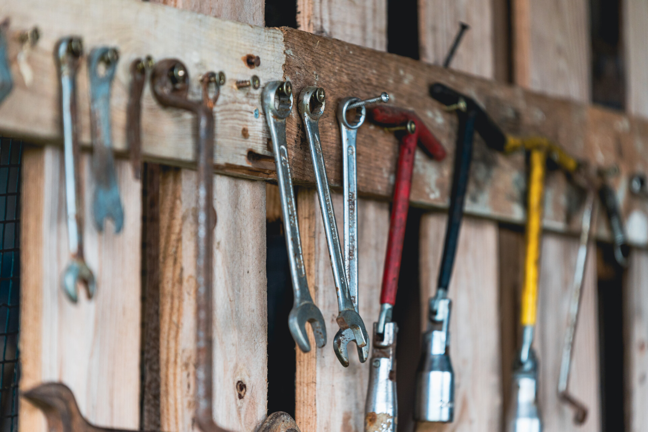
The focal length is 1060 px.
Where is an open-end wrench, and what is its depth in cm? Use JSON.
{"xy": [330, 228], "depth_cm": 65.0}
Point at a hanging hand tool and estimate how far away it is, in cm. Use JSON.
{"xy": [440, 305], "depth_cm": 72.0}
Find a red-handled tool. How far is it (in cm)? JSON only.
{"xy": [402, 193], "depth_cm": 71.5}
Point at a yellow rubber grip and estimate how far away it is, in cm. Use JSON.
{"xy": [533, 236], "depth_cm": 80.8}
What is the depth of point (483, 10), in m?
0.840
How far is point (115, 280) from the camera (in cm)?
61.9
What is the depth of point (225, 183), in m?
0.661
